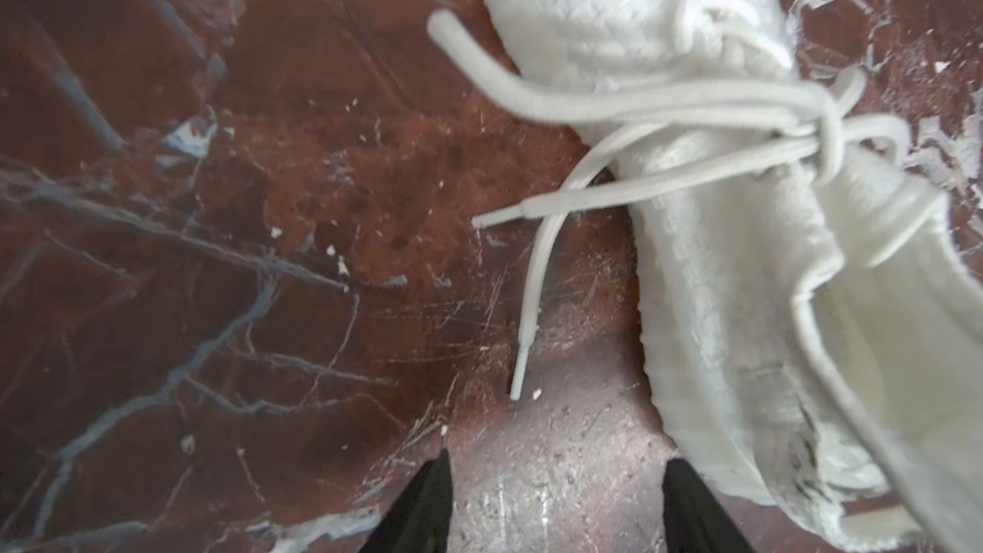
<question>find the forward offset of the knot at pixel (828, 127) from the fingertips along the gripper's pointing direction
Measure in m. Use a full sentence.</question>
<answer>To be level with the knot at pixel (828, 127), the gripper must still advance 0.036 meters.</answer>
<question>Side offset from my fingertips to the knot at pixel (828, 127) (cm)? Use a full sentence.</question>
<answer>Laterally, the knot at pixel (828, 127) lies away from the gripper tips by 6.1 centimeters right.</answer>
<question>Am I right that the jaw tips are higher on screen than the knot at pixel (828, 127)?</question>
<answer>No.</answer>
